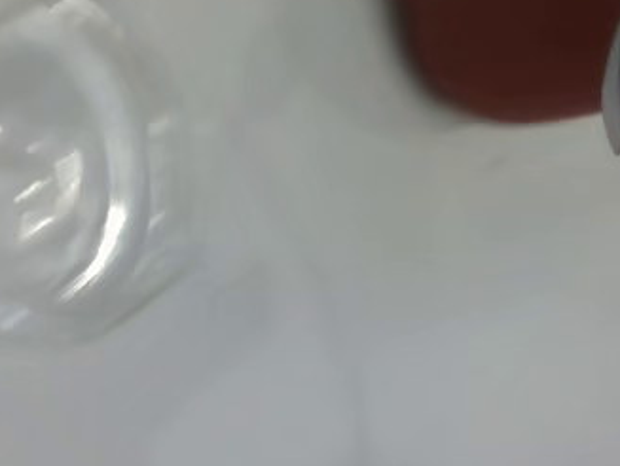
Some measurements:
Query: Please determine whether pixel [423, 357] is closer to the camera than pixel [564, 143].
Result: Yes
Query: I need the depth offset of pixel [482, 93] relative to pixel [55, 141], please. (Unit: inches)
Result: 4.1
Query: Tell me how far into the scene pixel [332, 334] sits, measured from the camera. (Unit: inches)
Result: 14.3
Query: How far is pixel [36, 254] from me, looking through this camera (inches)?
Result: 10.8
Query: What is the true 3D distance from pixel [423, 357] to pixel [332, 334] (inches)?
Result: 2.1
